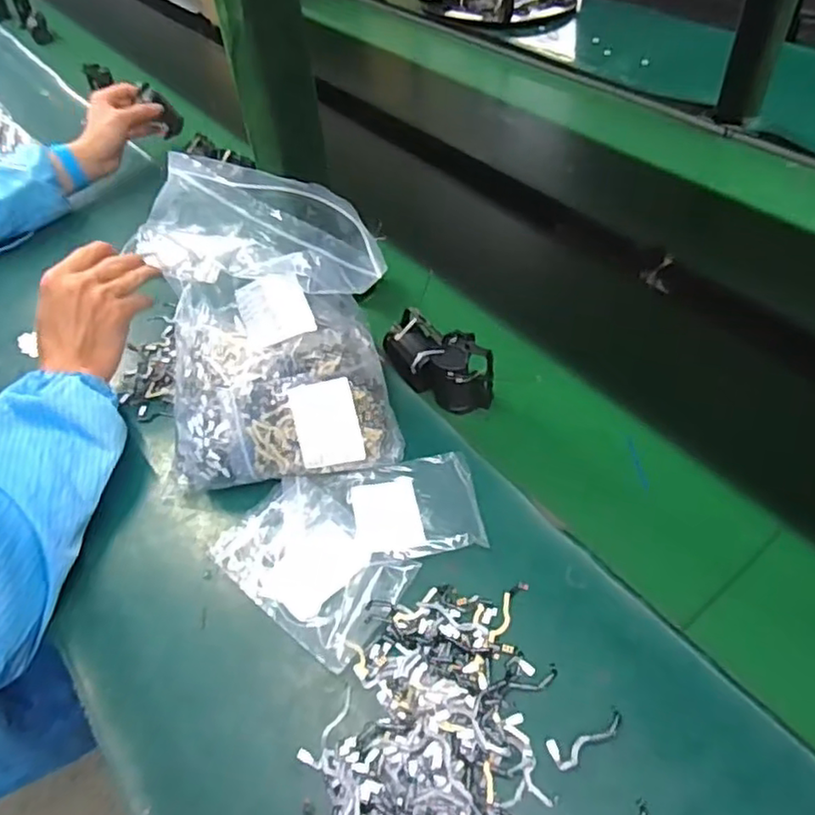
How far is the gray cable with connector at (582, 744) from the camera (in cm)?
39.9
